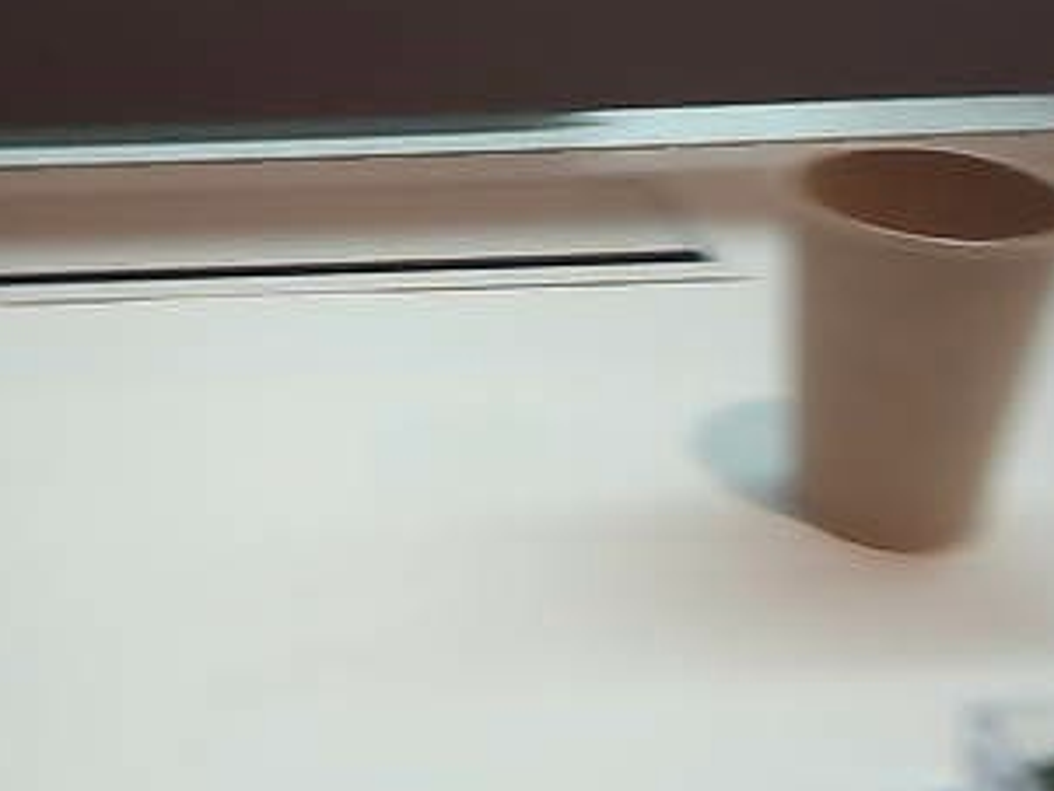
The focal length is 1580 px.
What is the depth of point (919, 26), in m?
0.700
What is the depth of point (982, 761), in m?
0.327
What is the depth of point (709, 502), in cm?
44.8
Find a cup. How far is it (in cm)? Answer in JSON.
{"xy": [929, 246], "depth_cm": 37.2}
